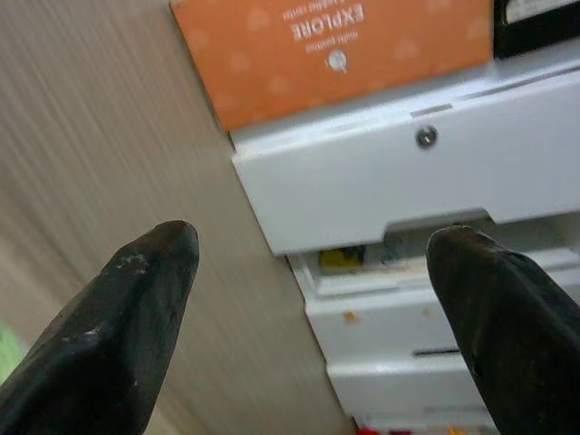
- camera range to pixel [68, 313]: 6.0 centimeters
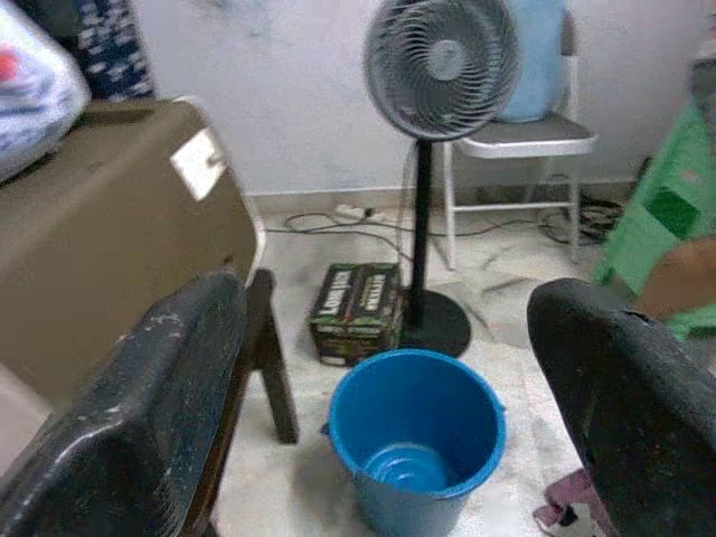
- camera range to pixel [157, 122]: 42.2 centimeters
